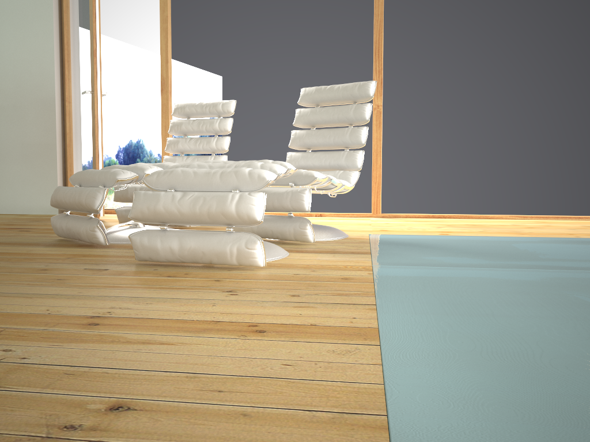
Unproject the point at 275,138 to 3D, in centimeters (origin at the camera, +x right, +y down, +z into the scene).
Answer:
(-17, -59, 448)

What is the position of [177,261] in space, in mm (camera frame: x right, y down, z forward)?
(-463, 221, 2018)

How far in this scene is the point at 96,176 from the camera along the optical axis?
2.72 m

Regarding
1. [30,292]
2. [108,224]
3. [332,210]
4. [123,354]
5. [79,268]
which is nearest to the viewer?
[123,354]

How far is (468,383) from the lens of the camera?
903 mm

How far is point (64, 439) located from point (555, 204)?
14.1 ft

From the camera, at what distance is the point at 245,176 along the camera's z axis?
2.04 m

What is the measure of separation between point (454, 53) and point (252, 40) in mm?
1726

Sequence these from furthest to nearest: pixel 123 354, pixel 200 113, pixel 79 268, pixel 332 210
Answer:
pixel 332 210, pixel 200 113, pixel 79 268, pixel 123 354

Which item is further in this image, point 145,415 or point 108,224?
point 108,224

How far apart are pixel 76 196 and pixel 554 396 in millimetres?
2373

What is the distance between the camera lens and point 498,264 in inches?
82.9

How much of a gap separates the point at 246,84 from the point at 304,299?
10.8 feet

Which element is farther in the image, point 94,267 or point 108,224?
point 108,224

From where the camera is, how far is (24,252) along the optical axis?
7.83ft

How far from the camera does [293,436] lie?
2.36 feet

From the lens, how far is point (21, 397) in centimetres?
84

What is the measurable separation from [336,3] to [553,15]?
1.76 metres

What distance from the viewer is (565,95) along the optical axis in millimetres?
4150

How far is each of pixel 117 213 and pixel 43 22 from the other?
2.21 meters

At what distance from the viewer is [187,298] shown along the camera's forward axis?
4.96 feet

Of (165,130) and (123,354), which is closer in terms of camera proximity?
(123,354)

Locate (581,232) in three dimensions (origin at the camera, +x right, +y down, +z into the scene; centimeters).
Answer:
(185, 17, 331)
